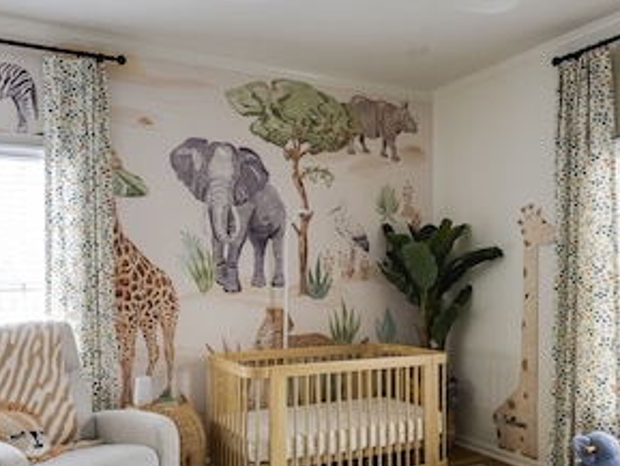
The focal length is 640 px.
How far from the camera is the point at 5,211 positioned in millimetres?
3527

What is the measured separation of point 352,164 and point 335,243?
1.92 ft

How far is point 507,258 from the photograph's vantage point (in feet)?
13.6

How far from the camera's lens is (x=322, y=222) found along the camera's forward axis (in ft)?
14.6

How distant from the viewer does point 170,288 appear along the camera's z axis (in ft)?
12.7

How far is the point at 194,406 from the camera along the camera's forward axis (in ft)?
12.8

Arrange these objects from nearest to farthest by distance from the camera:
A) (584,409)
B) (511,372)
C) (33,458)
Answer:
(33,458) → (584,409) → (511,372)

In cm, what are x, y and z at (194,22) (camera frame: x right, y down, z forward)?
(-63, -113, 358)

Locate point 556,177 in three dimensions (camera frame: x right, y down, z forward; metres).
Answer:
(1.42, -0.31, 3.67)

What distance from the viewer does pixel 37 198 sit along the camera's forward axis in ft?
11.8

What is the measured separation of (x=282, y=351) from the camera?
416cm

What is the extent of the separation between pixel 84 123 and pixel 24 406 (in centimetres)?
159

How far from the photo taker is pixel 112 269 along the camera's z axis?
3622 mm

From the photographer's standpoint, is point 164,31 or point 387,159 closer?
point 164,31

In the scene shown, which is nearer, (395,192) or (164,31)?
(164,31)

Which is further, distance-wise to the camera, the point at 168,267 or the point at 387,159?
the point at 387,159

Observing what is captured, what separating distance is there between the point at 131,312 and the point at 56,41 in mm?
1572

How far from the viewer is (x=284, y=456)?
331 cm

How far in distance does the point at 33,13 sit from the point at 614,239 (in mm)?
3296

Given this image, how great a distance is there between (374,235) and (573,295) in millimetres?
1556

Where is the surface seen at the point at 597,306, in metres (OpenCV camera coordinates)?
(1.55, 0.40, 3.38)

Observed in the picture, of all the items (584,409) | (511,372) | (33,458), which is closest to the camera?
(33,458)

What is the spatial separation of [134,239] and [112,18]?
3.98ft
